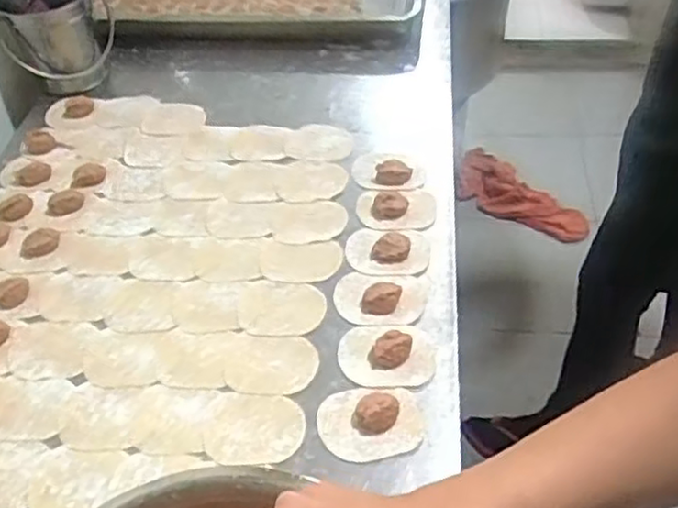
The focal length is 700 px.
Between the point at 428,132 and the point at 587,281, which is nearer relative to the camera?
the point at 428,132

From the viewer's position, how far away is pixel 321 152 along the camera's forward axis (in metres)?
0.90

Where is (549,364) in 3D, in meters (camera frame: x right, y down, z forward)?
(0.491, 0.260, 1.645)

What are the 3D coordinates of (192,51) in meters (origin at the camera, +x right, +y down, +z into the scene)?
(-0.232, -0.318, 1.102)

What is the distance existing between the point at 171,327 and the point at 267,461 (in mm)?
189

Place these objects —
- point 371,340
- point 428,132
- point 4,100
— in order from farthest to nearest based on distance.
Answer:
point 4,100
point 428,132
point 371,340

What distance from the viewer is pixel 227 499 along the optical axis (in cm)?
45.8

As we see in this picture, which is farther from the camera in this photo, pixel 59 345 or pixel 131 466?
pixel 59 345

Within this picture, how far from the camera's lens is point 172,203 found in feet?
2.76

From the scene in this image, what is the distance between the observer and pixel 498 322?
1.74m

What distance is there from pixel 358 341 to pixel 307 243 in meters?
0.15

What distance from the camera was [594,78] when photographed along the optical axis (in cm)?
237.3

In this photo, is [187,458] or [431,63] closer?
[187,458]

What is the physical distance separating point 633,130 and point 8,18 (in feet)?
2.97

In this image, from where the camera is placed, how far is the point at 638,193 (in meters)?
1.12

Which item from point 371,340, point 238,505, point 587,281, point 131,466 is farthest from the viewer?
point 587,281

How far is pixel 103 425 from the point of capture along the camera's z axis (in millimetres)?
623

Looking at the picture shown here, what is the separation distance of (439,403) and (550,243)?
139.7cm

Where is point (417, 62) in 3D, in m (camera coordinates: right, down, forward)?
(0.115, -0.280, 1.043)

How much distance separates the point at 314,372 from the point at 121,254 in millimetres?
279

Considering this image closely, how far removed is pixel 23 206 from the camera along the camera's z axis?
32.81 inches

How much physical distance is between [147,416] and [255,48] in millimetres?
665

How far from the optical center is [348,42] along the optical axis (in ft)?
3.58
